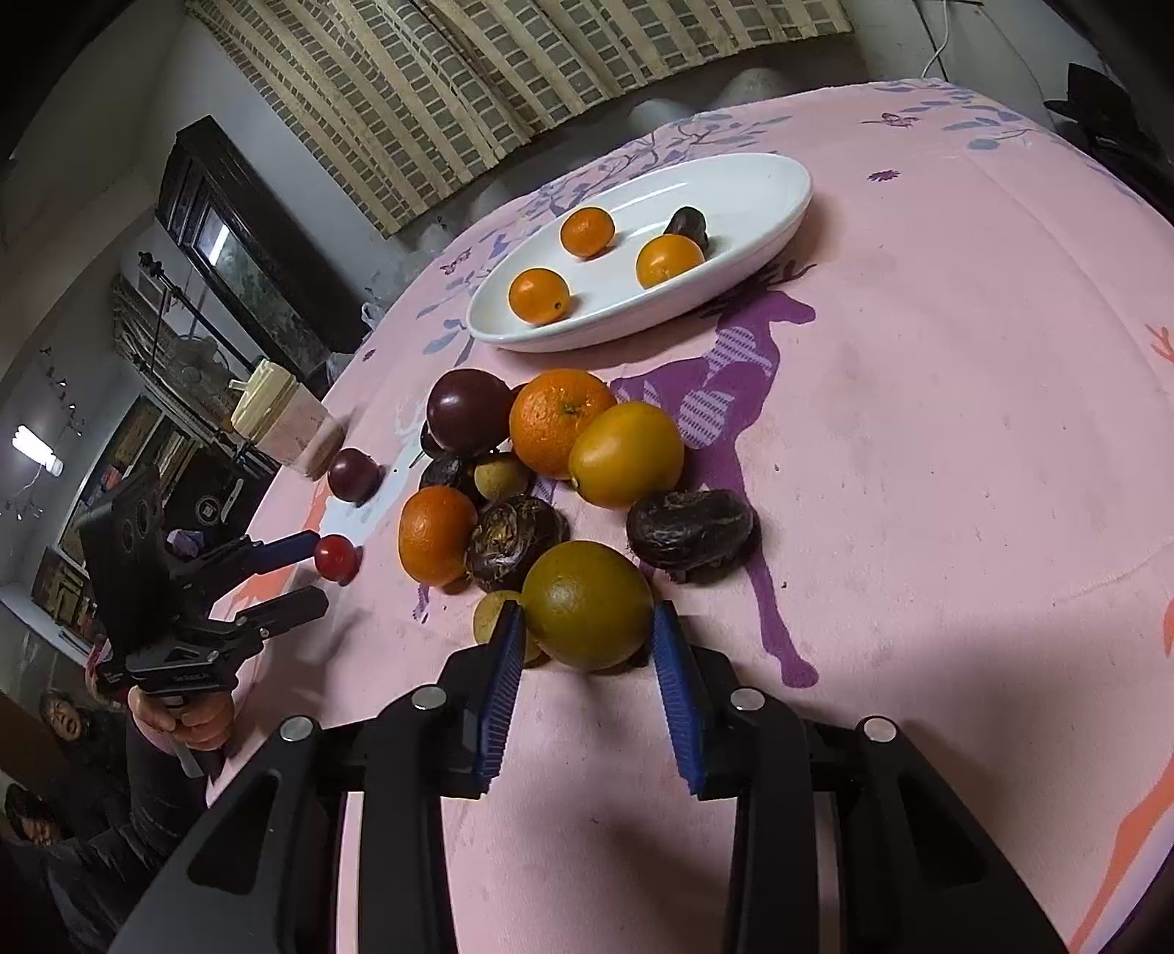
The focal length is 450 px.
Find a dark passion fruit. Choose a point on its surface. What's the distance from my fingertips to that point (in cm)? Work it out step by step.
Where the fingertips would meet: at (593, 624), depth: about 12.9 cm
Dark passion fruit: at (682, 531), depth: about 11.8 cm
Forward = object depth - fingertip depth = 11.8 - 12.9 = -1.1 cm
Right of the fingertips: about 2.4 cm
Down from the fingertips: about -2.8 cm
Total distance = sqrt(forward^2 + right^2 + down^2) = sqrt((-1.1)^2 + 2.4^2 + (-2.8)^2) = 3.8 cm
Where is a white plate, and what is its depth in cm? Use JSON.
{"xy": [752, 200], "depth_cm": 25.0}
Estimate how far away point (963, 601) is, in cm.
8.4
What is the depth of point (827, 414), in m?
0.140
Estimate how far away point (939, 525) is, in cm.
9.8
